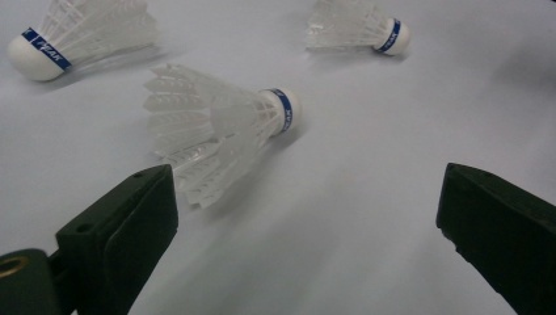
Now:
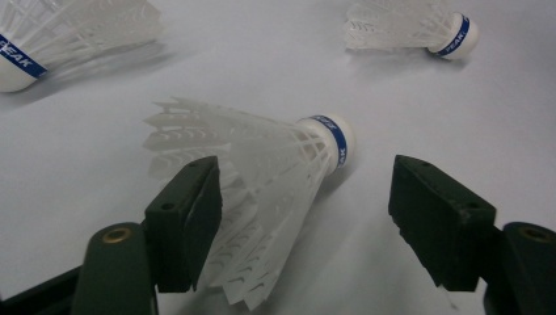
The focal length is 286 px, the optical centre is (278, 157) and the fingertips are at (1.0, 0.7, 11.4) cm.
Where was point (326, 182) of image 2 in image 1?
[281, 142]
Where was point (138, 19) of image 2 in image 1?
[140, 25]
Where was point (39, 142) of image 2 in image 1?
[66, 114]
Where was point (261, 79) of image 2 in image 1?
[236, 71]
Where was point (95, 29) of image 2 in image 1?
[108, 33]
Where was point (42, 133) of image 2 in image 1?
[68, 108]
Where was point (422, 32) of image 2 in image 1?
[363, 32]
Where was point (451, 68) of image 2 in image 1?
[392, 62]
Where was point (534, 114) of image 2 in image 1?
[457, 95]
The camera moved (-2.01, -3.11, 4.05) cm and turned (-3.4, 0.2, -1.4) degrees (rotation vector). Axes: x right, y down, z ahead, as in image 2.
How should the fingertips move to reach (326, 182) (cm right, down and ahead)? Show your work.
In image 1: (281, 142)
Lens distortion: small
With the camera's turn undone = (281, 142) rotated by (3.4, -0.2, 1.4) degrees = (281, 125)
Disparity in y = 125 - 182 = -57 px
Pixels from centre = 125 - 157 = -32 px
Depth = (focal length * move down - pixels from centre * move ahead) / disparity = (286 * (-3.11) - (-32) * 4.05) / (-57) = (-889.46 - (-129.6)) / (-57) = -759.86 / (-57) = 13.3 cm
Right of the camera = (x - centre x) * depth / focal length = (326 - 278) * 13.3 / 286 = 2.2 cm
Down from the camera = (y - centre y) * depth / focal length = (182 - 157) * 13.3 / 286 = 1.2 cm
Offset = (right, down, depth) - fingertips = (2.2, 1.2, 13.3) - (1.0, 0.7, 11.4) = (1.2, 0.5, 1.9) cm
If I closed now, would that point be between the fingertips? no
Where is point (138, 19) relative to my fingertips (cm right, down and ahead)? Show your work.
In image 1: (140, 25)
Lens distortion: small
With the camera's turn undone = (140, 25) rotated by (3.4, -0.2, 1.4) degrees = (138, 0)
Disparity in y = 0 - 19 = -19 px
Pixels from centre = 0 - 157 = -157 px
Depth = (focal length * move down - pixels from centre * move ahead) / disparity = (286 * (-3.11) - (-157) * 4.05) / (-19) = (-889.46 - (-635.85)) / (-19) = -253.61 / (-19) = 13.3 cm
Right of the camera = (x - centre x) * depth / focal length = (138 - 278) * 13.3 / 286 = -6.5 cm
Down from the camera = (y - centre y) * depth / focal length = (19 - 157) * 13.3 / 286 = -6.4 cm
Offset = (right, down, depth) - fingertips = (-6.5, -6.4, 13.3) - (1.0, 0.7, 11.4) = (-7.5, -7.1, 1.9) cm
If I closed now, would that point be between the fingertips? no
